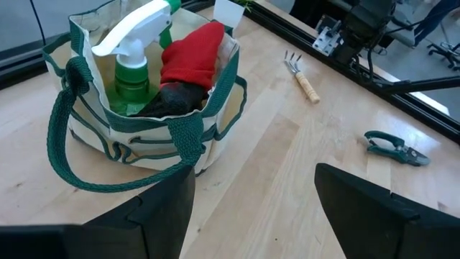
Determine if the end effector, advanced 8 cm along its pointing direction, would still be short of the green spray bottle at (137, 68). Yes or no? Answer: yes
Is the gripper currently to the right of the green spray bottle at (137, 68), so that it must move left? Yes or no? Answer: yes
